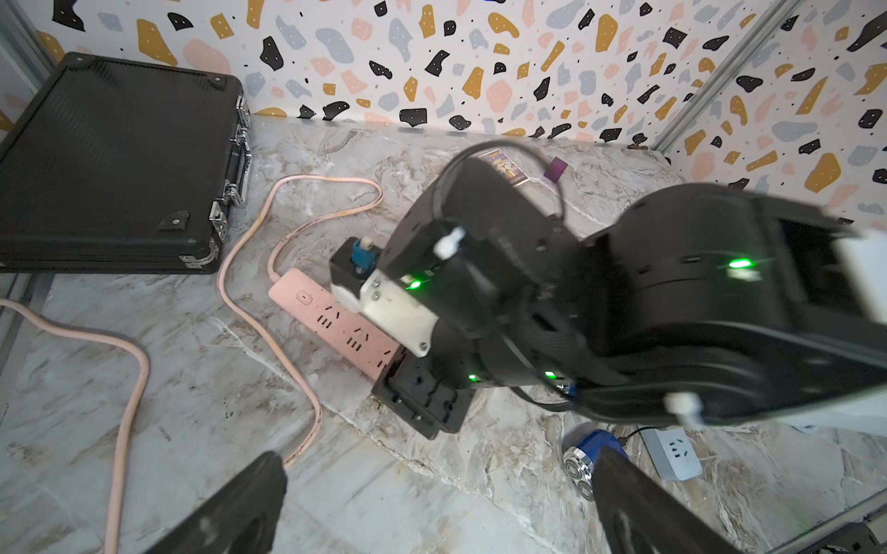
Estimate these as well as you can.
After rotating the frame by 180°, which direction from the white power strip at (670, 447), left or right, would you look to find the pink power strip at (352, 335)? right
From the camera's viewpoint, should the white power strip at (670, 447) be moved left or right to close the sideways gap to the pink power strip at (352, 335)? left
